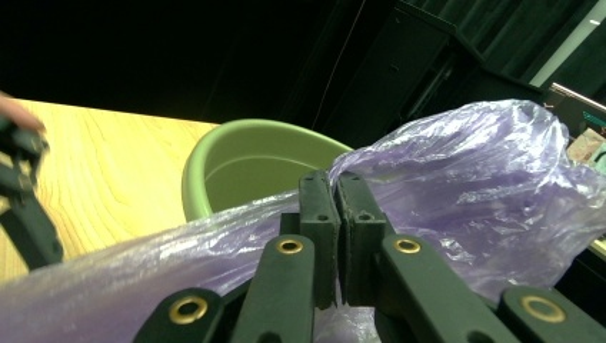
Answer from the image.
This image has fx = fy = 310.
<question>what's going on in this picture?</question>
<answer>a dark gripper is pinching a sheet of thin, see-through purple plastic in front of a green container on a light wooden surface.</answer>
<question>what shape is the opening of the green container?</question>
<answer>round, with a curved rim</answer>
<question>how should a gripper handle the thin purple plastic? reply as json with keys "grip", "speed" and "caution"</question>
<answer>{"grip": "pinch a gathered fold firmly", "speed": "slow and steady", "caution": "avoid sharp tugs or snagging, since thin plastic can tear"}</answer>
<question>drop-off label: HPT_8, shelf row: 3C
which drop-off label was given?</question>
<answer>the drop-off label is HPT_8.</answer>
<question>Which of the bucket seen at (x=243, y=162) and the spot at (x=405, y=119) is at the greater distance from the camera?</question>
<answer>The spot at (x=405, y=119).</answer>
